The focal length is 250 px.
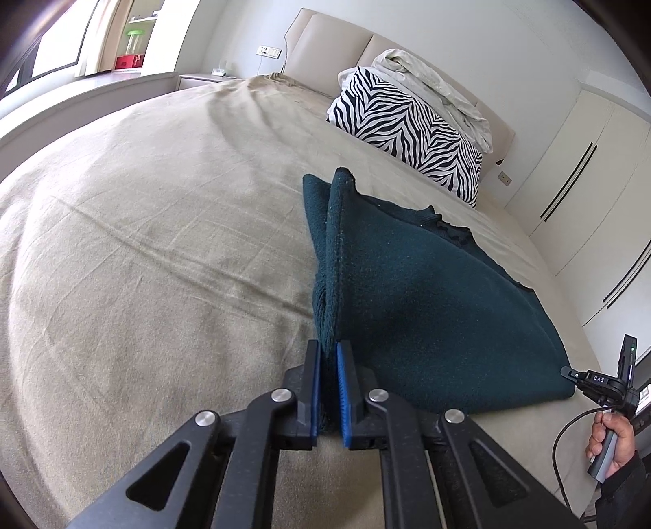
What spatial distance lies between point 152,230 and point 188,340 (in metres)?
0.085

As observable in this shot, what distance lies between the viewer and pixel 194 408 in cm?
9.2

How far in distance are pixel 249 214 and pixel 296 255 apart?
2.13 inches

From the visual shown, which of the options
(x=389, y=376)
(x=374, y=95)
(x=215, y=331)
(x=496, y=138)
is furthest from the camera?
(x=496, y=138)

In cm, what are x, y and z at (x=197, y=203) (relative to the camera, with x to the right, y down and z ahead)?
(-10.2, -6.1, 17.5)

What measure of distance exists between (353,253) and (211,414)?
0.489ft

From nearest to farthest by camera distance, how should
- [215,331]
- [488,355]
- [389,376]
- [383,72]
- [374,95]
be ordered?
[215,331], [389,376], [488,355], [374,95], [383,72]

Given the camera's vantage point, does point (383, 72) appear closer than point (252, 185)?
No

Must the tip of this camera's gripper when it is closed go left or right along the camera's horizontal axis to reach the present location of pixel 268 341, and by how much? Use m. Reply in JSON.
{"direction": "left", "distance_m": 0.031}

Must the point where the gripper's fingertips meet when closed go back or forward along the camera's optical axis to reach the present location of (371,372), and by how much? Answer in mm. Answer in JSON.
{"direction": "back", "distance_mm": 36}

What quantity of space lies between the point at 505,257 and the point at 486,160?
1.875 meters

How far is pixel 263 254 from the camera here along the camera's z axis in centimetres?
17.4

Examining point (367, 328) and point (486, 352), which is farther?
point (486, 352)

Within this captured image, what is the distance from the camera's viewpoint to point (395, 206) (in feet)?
1.084

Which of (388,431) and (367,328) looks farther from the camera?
(367,328)

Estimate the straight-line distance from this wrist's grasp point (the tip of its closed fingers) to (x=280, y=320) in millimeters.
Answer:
32

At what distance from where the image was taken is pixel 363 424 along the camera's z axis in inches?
2.68

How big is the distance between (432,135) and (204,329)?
35.17 inches

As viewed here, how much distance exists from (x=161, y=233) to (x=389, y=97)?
82.6 centimetres

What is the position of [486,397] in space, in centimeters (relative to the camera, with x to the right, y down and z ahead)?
(14.0, 10.2, 16.4)

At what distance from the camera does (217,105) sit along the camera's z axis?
375mm

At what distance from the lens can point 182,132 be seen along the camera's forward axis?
9.86 inches

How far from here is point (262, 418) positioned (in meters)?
0.066

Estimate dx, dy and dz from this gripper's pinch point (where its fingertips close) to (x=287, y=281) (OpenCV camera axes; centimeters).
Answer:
(-2.5, -3.3, 3.8)

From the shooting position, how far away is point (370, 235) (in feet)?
0.706

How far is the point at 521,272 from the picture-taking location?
1.654ft

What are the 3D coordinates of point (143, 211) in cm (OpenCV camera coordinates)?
(-13.4, -5.0, 14.5)
